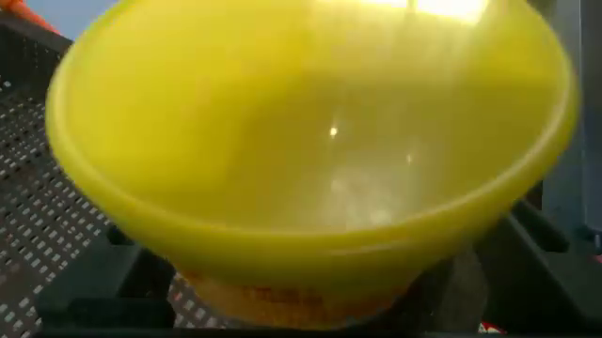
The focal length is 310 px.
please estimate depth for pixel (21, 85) The depth is 35.6 cm.
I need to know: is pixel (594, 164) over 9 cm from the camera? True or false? True.
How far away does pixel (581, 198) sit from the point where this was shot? It's about 12.6 cm away.
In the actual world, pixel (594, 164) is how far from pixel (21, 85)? Just about 51.1 cm.
